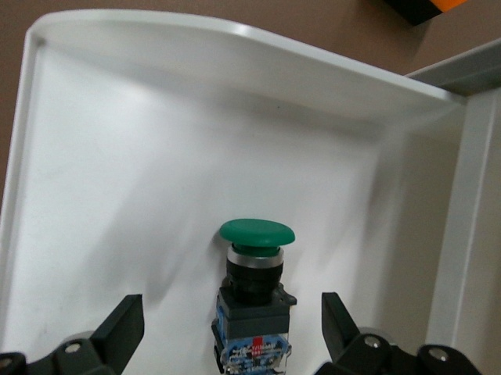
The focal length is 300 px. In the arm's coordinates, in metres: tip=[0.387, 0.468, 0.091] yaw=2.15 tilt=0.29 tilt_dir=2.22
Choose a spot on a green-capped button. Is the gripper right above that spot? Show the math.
Green-capped button: at (255, 293)
Spot straight below the gripper: (232, 298)
Gap right in the image ≈ 0.010 m
Gap up in the image ≈ 0.006 m
Image right, in the arm's axes = (cos(yaw), sin(yaw)) = (cos(2.15), sin(2.15)) = (-0.547, 0.837)
Image up, in the arm's axes = (-sin(yaw), cos(yaw)) = (-0.837, -0.547)
Move = gap right × image right + gap up × image up = 0.010 × (-0.547, 0.837) + 0.006 × (-0.837, -0.547) = (-0.010, 0.005) m
New position = tip + move = (0.387, 0.468) + (-0.010, 0.005) = (0.377, 0.473) m
Distance to move = √((-0.010)² + 0.005²) = 0.011 m
Lined up (within 0.02 m)? 0.011 < 0.02, so yes
